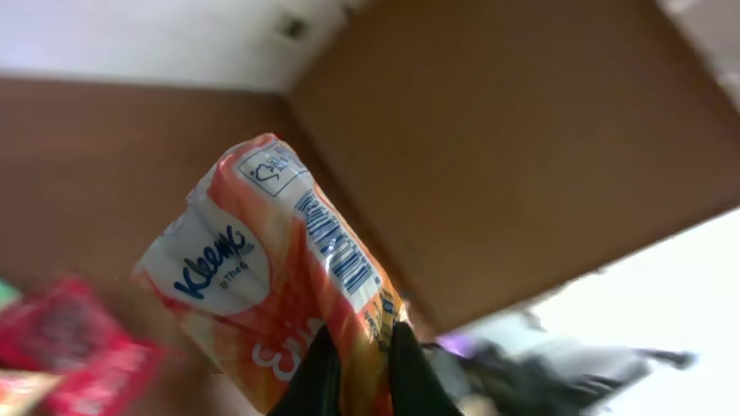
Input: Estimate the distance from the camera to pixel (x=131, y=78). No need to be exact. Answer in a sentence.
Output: The depth is 752 mm.
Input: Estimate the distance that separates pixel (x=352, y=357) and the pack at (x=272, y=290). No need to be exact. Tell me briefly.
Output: Looks like 26 mm.
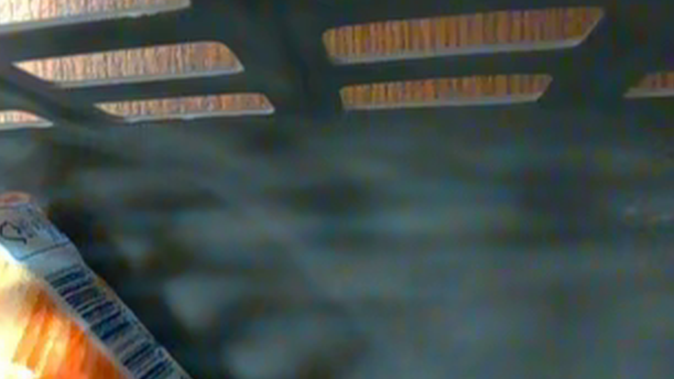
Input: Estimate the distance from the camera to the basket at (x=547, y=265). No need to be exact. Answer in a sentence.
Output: The depth is 126 mm.
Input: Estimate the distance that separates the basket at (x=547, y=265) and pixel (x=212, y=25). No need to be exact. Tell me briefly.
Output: Looks like 75 mm.
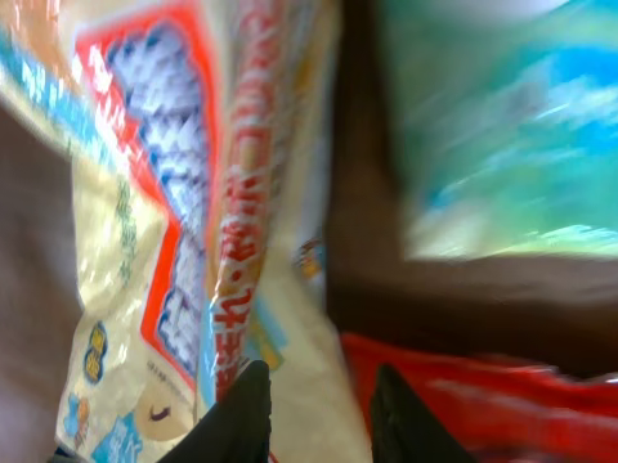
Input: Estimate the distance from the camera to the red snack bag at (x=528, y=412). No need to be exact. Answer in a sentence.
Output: The depth is 111 mm.
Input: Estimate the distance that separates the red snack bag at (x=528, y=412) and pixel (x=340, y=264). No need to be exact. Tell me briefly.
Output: Looks like 68 mm.
